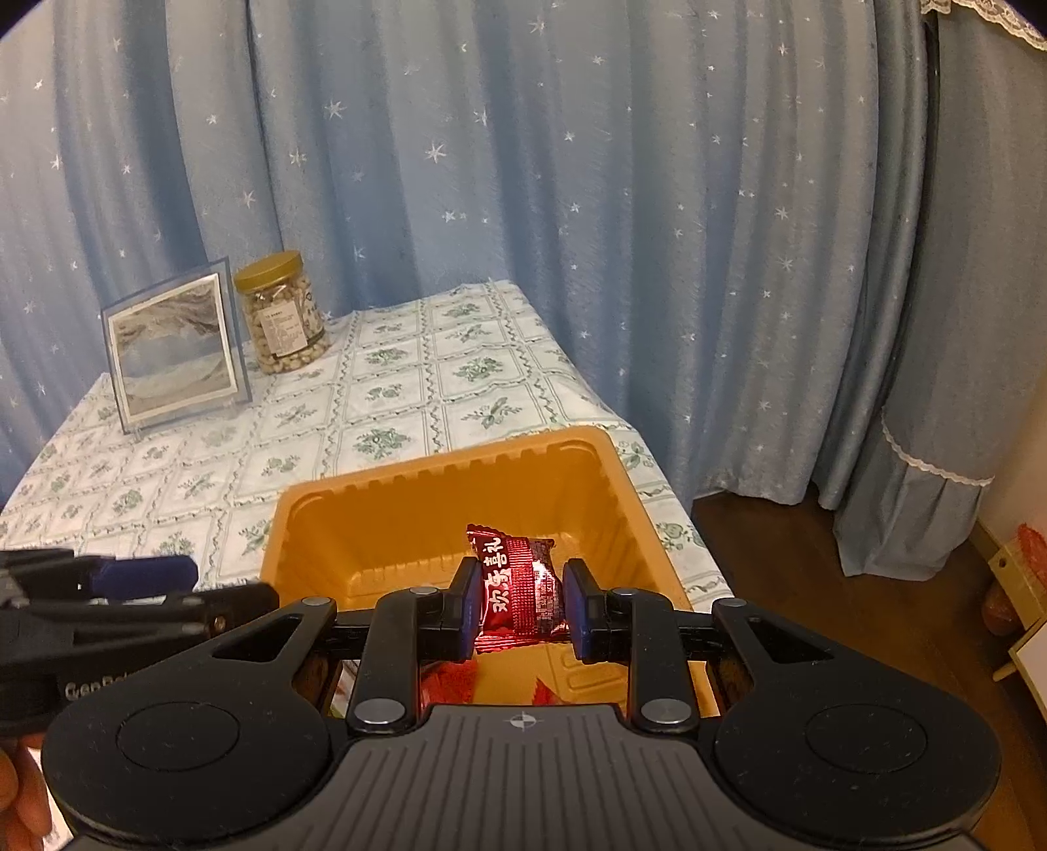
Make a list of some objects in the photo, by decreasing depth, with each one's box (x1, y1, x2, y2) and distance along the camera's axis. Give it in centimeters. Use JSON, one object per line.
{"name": "blue curtain", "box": [0, 0, 923, 502], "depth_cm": 67.3}
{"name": "jar with yellow lid", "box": [234, 251, 330, 374], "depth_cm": 54.2}
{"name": "glass picture frame", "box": [102, 257, 251, 434], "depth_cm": 47.0}
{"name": "orange plastic bin", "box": [262, 426, 690, 706], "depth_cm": 30.5}

